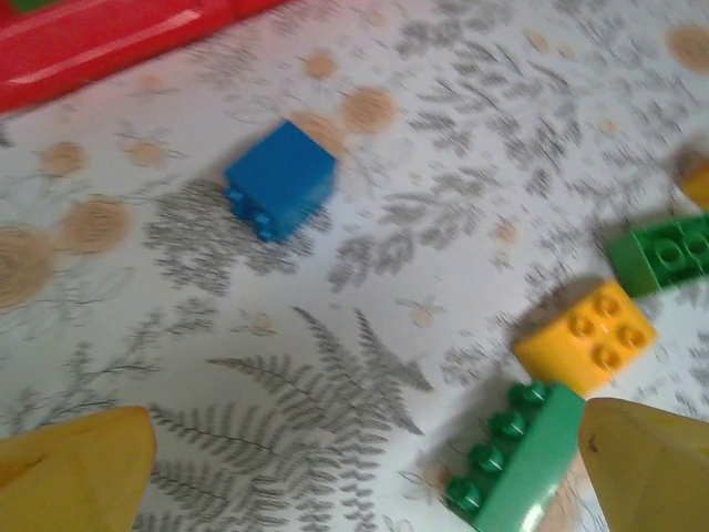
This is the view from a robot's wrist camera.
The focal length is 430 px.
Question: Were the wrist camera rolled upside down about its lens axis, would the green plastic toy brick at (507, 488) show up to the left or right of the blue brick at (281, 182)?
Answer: Left

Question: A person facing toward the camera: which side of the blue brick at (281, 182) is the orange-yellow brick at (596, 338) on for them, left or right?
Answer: Left

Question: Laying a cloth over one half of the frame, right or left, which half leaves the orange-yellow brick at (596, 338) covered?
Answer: Right

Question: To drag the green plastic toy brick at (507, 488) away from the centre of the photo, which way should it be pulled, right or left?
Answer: Right

